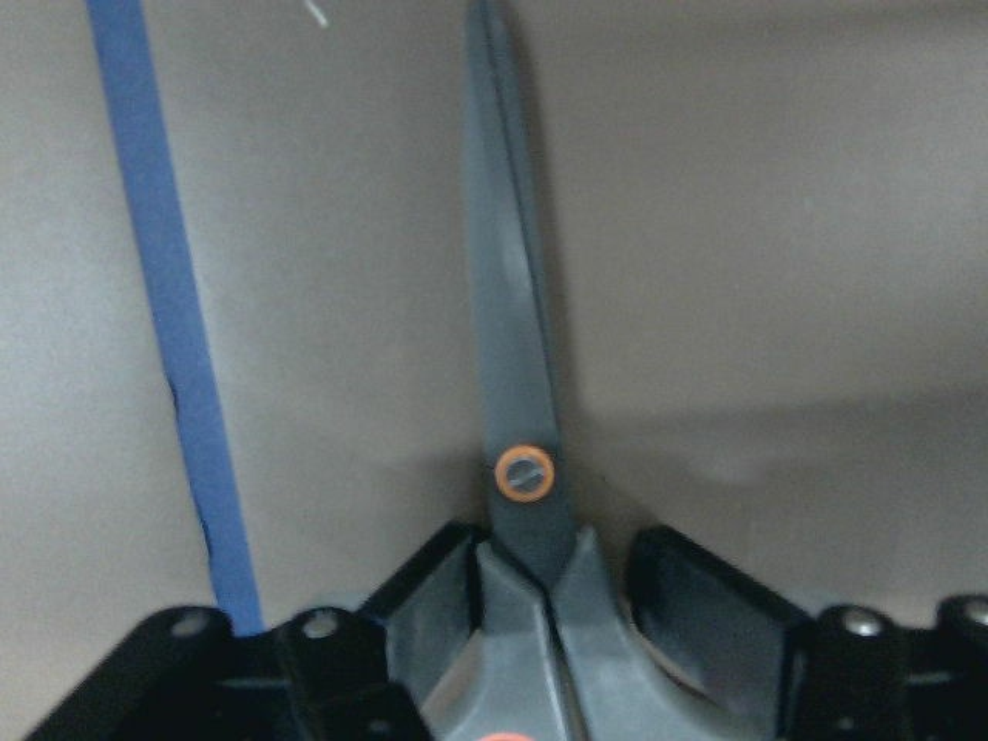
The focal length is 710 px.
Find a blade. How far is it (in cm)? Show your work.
Position in the image: (536, 531)
Endpoints: (473, 298), (542, 289)
Apparent size = sqrt((542 - 473)**2 + (298 - 289)**2) = 70 px
Real size ~ 1.3 cm
Distance = focal length * real size / apparent size = 710 * 1.3 / 70 = 13.2 cm
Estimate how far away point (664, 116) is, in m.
0.122
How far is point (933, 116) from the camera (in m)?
0.119
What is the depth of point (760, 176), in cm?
12.2
